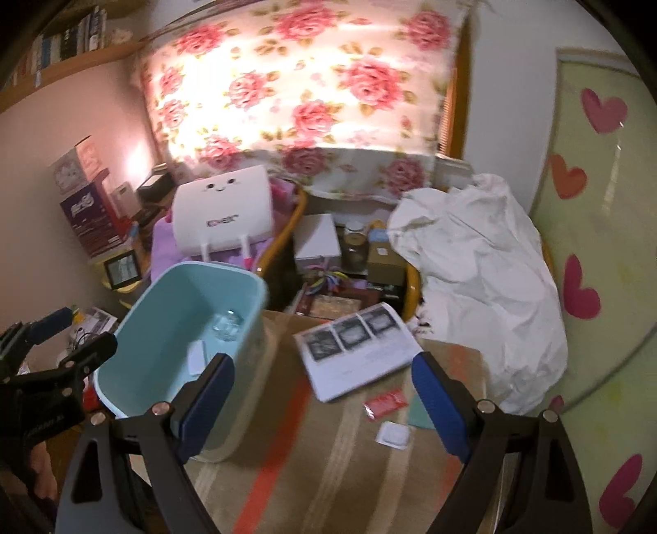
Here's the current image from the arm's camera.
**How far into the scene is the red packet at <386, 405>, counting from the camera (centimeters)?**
roughly 43.9 cm

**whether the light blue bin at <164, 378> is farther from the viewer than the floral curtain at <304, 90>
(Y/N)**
N

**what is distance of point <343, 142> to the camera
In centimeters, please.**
roughly 91.1 cm

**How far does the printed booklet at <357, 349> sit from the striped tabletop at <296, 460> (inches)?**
roughly 9.9 in

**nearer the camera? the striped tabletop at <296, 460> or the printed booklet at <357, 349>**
the striped tabletop

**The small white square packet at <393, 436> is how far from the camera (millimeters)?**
roughly 382 mm

